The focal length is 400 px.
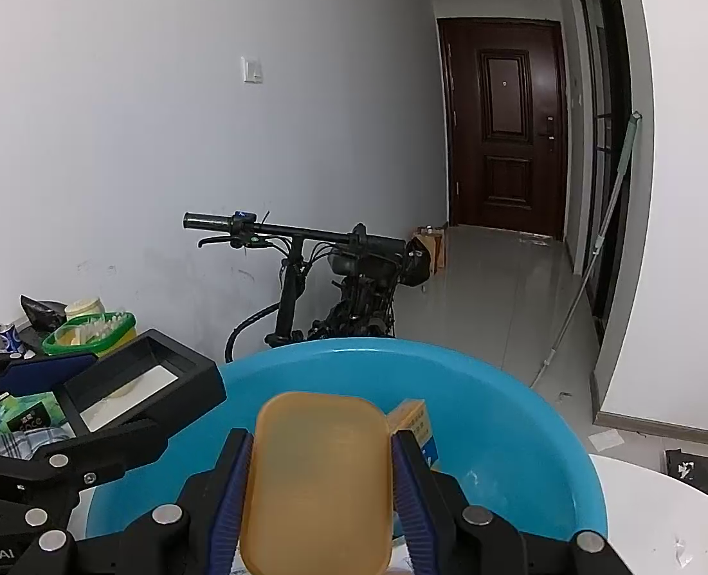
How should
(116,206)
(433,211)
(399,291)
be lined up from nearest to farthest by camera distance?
(116,206)
(399,291)
(433,211)

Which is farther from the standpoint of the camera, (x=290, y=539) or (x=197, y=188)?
(x=197, y=188)

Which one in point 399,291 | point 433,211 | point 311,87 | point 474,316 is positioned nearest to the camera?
point 311,87

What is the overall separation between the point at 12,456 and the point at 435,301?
7.775 ft

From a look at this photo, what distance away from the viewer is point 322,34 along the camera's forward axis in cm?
149.5

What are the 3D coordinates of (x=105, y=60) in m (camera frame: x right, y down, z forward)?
(-0.547, -0.552, 0.670)

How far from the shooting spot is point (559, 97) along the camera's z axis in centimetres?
306.9

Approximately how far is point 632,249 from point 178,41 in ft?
5.230

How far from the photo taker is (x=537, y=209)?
11.779 feet

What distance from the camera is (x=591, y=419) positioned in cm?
137.0

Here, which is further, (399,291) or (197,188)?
(399,291)

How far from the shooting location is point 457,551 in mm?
66

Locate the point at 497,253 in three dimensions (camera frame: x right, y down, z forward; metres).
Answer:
(1.252, -0.316, 3.299)

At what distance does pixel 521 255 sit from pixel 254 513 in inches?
139.56

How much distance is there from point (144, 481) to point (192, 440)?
0.064m

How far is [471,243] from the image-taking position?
11.775 ft

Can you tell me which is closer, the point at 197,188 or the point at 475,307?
the point at 197,188

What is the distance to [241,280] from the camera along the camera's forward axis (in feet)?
4.124

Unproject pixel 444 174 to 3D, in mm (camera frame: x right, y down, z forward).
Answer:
(917, -1144, 3807)

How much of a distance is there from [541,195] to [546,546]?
401.4 cm

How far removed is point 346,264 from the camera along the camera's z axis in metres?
1.222

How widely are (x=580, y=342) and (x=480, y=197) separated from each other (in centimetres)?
224.2

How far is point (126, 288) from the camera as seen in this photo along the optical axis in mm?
845
